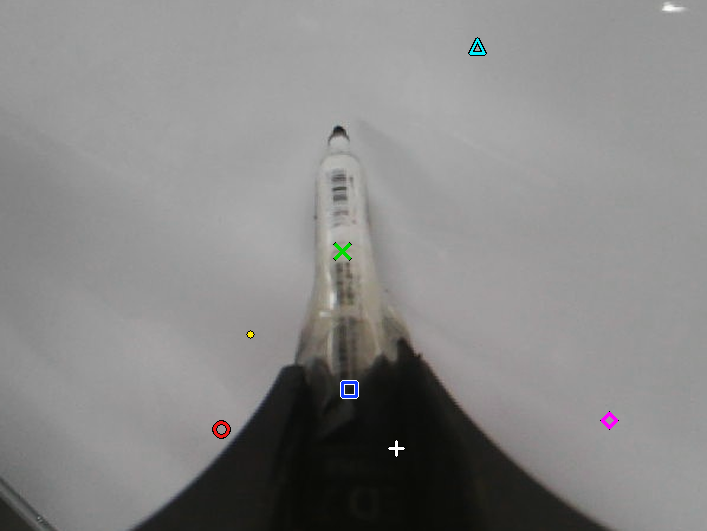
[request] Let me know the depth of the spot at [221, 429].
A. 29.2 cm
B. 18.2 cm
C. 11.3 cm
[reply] A
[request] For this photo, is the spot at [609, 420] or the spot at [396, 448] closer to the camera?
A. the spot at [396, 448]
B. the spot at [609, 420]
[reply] A
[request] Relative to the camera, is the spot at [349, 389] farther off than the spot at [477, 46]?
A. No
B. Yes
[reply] A
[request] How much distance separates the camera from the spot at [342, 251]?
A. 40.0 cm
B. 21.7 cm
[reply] B
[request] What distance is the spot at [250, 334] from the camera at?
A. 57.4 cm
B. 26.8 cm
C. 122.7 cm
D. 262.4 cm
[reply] B
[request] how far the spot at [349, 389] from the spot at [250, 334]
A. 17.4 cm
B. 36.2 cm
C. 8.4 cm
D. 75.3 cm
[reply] A
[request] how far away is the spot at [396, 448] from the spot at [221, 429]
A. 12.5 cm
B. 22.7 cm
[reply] B
